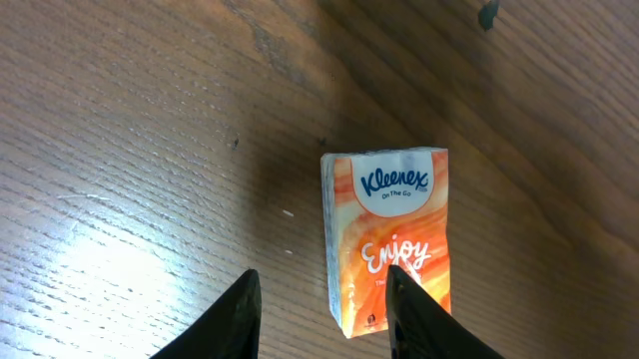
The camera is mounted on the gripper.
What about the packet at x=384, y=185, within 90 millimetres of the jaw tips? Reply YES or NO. YES.
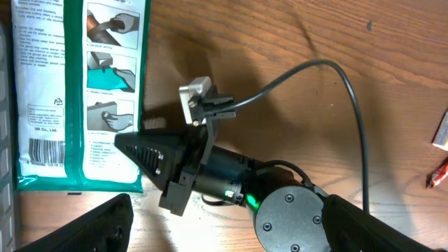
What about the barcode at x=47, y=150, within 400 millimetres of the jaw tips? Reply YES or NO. YES.
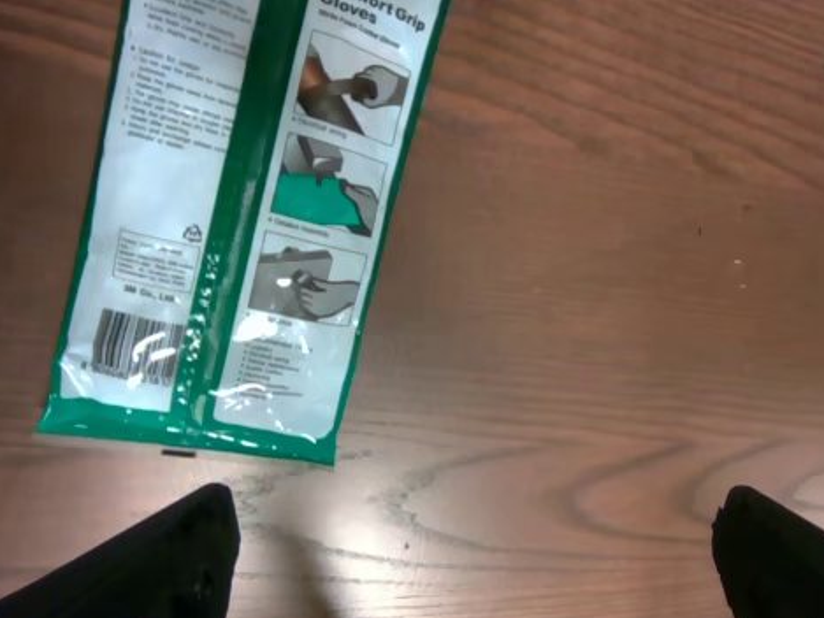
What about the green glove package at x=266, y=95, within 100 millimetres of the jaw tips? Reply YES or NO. NO.
